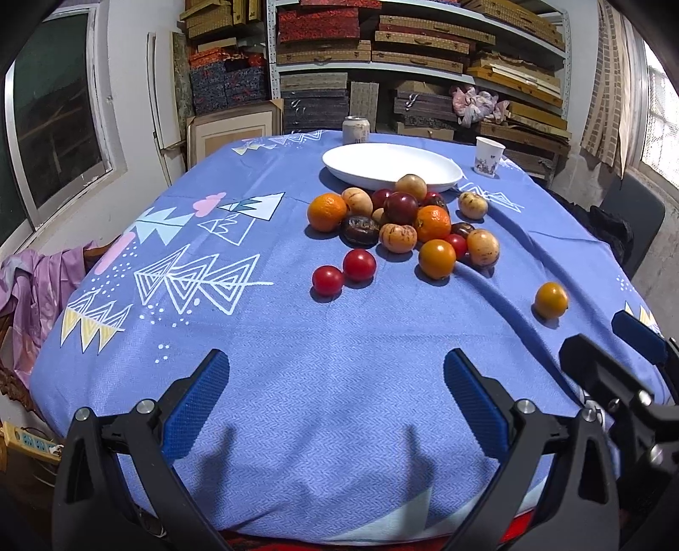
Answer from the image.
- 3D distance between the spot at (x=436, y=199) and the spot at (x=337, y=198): 0.126 m.
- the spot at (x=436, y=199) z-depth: 0.302 m.
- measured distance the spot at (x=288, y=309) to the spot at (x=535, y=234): 0.373 m.
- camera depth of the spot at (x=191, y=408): 0.072 m.
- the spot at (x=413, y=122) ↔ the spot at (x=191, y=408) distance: 1.616 m.
